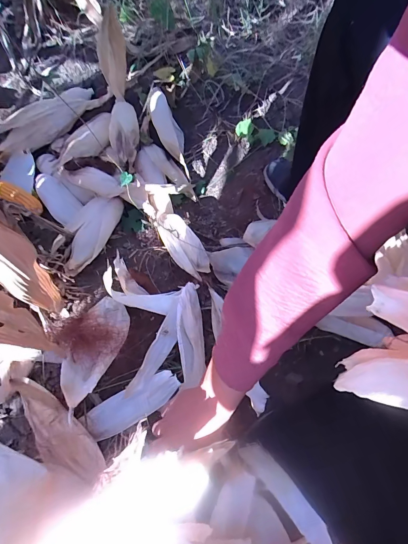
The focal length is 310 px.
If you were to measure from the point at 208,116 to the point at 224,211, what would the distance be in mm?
249

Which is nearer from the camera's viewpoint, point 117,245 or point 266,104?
point 117,245

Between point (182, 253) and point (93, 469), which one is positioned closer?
point (93, 469)

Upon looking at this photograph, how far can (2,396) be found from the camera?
0.504 metres

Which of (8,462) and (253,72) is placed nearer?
(8,462)

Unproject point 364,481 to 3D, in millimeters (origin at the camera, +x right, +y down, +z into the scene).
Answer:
(220, 289, 431)

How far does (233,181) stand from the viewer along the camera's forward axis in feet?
2.531

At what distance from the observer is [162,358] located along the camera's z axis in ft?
1.728

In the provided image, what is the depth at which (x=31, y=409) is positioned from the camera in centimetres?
44.0

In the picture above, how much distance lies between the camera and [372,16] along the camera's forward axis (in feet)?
1.231

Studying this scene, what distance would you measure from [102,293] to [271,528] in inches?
18.57

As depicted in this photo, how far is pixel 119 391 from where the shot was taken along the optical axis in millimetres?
516

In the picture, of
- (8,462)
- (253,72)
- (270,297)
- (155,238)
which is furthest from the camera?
(253,72)

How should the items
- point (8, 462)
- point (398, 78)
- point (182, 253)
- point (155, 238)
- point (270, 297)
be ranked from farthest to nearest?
point (155, 238) > point (182, 253) > point (8, 462) > point (270, 297) > point (398, 78)

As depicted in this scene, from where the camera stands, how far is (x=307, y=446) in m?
0.475

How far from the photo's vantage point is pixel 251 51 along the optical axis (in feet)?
2.691

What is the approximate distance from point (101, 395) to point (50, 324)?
150 millimetres

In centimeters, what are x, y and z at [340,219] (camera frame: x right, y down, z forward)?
(11.2, -4.3, 25.7)

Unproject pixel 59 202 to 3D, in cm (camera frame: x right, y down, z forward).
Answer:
(-33.3, -16.1, 72.3)

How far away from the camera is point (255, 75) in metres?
0.822

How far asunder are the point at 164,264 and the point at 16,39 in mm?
821

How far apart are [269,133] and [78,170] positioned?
1.541ft

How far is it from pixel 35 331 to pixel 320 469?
44.1 centimetres
